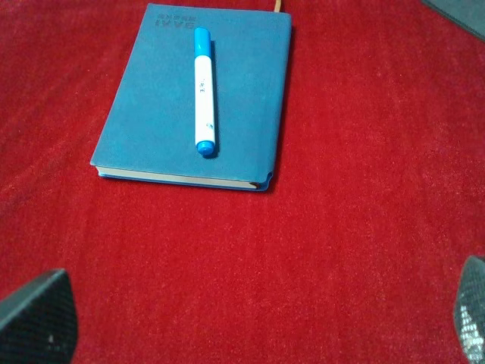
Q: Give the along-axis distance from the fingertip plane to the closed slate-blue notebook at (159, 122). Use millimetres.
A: It's 291 mm.
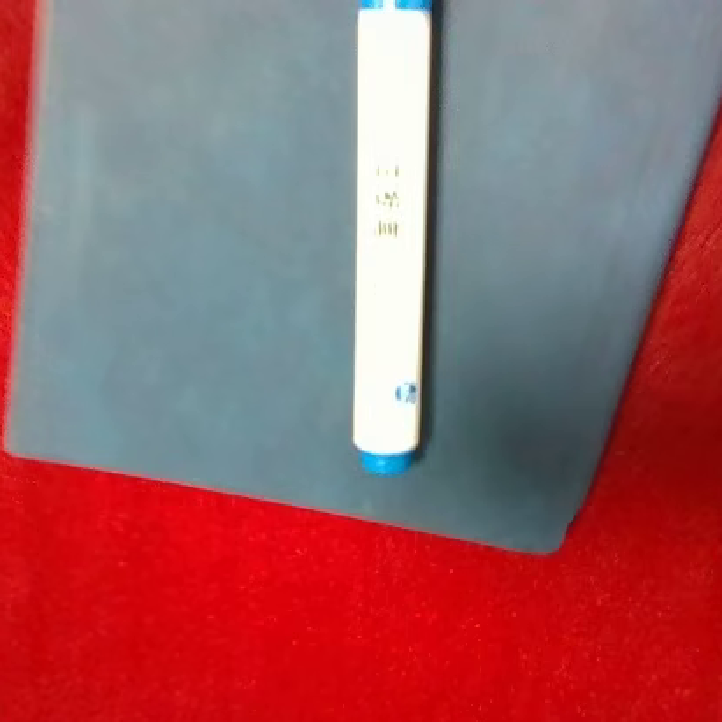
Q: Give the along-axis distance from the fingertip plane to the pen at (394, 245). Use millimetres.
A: It's 141 mm.
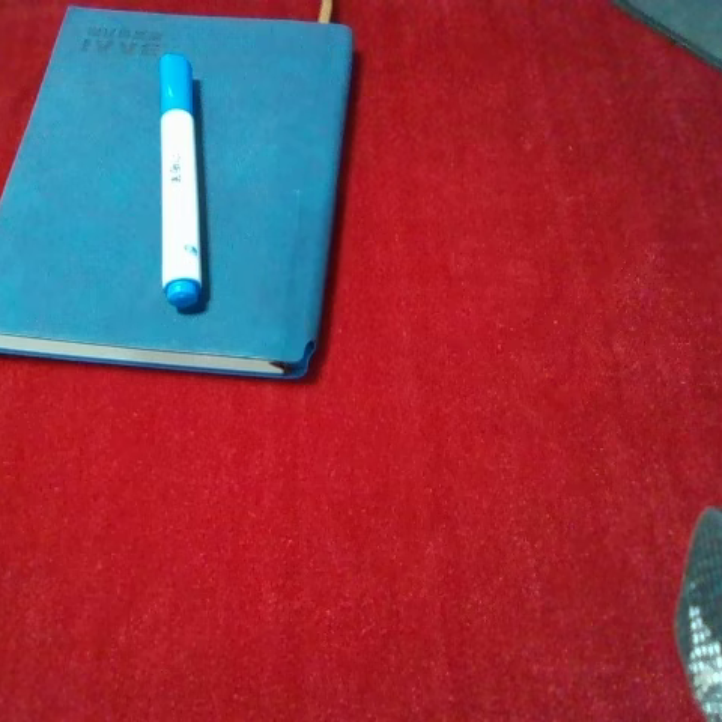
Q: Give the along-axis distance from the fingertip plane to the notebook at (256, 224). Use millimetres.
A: It's 297 mm.
